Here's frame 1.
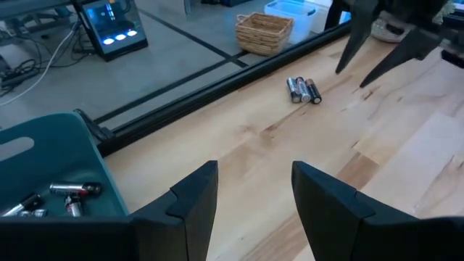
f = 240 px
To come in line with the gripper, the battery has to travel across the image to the right.
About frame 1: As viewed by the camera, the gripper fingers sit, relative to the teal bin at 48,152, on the right.
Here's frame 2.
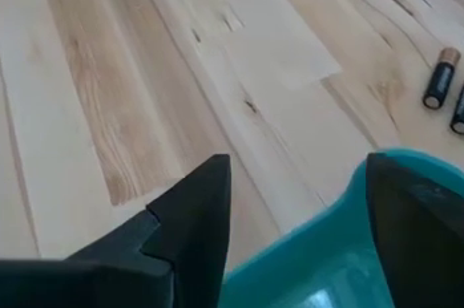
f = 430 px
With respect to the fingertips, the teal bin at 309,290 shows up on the right side of the frame.
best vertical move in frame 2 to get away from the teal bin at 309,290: up
